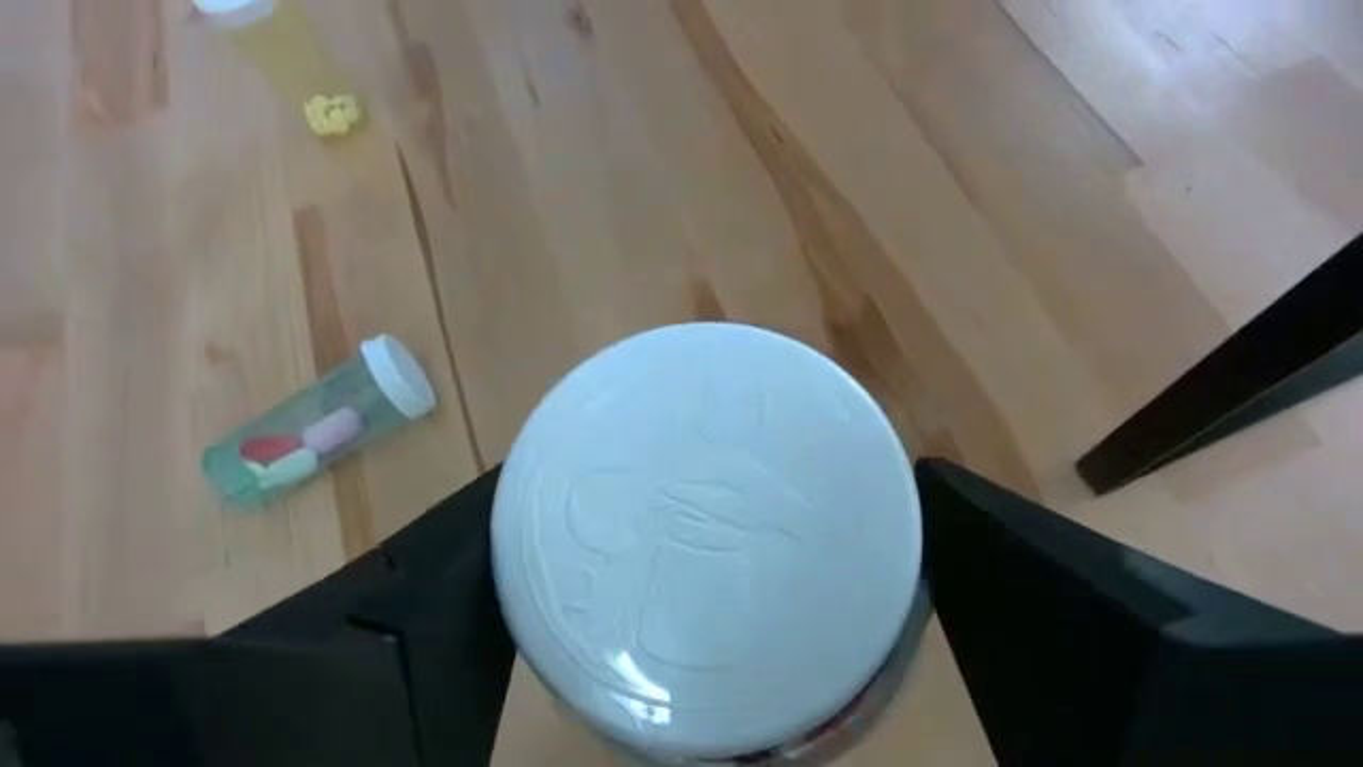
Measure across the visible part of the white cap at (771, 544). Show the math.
Physical size ≈ 5.0 cm
Endpoints: (493, 544), (923, 544)
Apparent size = 923 - 493 = 430 px
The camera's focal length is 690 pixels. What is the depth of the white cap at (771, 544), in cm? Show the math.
Depth = focal length · physical size / apparent size = 690 · 5.0 / 430 = 8.0 cm
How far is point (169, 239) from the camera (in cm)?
25.4
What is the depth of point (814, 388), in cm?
8.9
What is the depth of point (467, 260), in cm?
23.5
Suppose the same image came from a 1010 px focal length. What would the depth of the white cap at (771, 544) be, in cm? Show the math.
Depth = focal length · physical size / apparent size = 1010 · 5.0 / 430 = 11.7 cm
